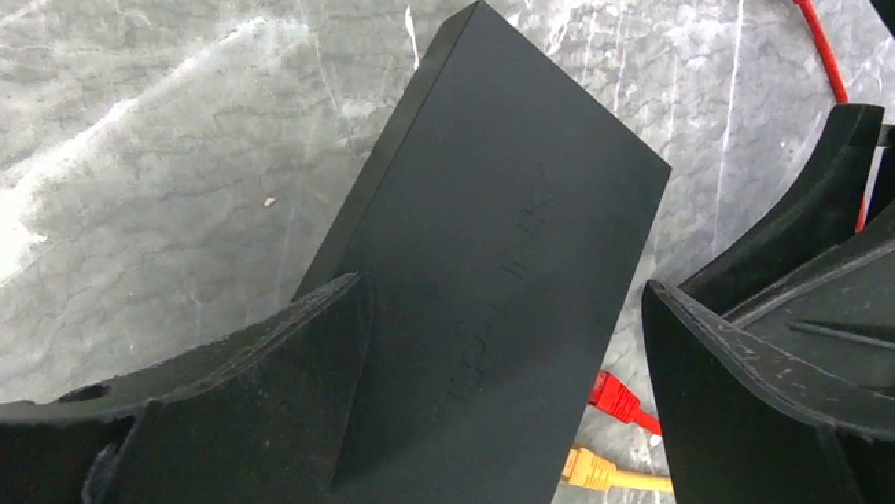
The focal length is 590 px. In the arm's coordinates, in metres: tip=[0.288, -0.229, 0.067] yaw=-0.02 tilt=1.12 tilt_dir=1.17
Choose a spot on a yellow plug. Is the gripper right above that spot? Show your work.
Yellow plug: pixel (592, 473)
Spot straight below the gripper: (448, 287)
Gap right in the image ~ 0.066 m
Gap up in the image ~ -0.067 m
Image right, in the arm's axes = (cos(yaw), sin(yaw)) = (cos(-0.02), sin(-0.02)) = (1.000, -0.020)
Image up, in the arm's axes = (-sin(yaw), cos(yaw)) = (0.020, 1.000)
Move = gap right * image right + gap up * image up = 0.066 * (1.000, -0.020) + (-0.067) * (0.020, 1.000) = (0.065, -0.068) m
Goal = tip + move = (0.288, -0.229) + (0.065, -0.068) = (0.353, -0.297) m
Distance to move = sqrt(0.065**2 + (-0.068)**2) = 0.094 m
Lined up (within 0.02 m)? 0.094 >= 0.02, so no
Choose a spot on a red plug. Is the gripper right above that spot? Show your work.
Red plug: pixel (612, 397)
Spot straight below the gripper: (448, 287)
Gap right in the image ~ 0.076 m
Gap up in the image ~ -0.040 m
Image right, in the arm's axes = (cos(yaw), sin(yaw)) = (cos(-0.02), sin(-0.02)) = (1.000, -0.020)
Image up, in the arm's axes = (-sin(yaw), cos(yaw)) = (0.020, 1.000)
Move = gap right * image right + gap up * image up = 0.076 * (1.000, -0.020) + (-0.040) * (0.020, 1.000) = (0.075, -0.042) m
Goal = tip + move = (0.288, -0.229) + (0.075, -0.042) = (0.363, -0.271) m
Distance to move = sqrt(0.075**2 + (-0.042)**2) = 0.086 m
Lined up (within 0.02 m)? 0.086 >= 0.02, so no
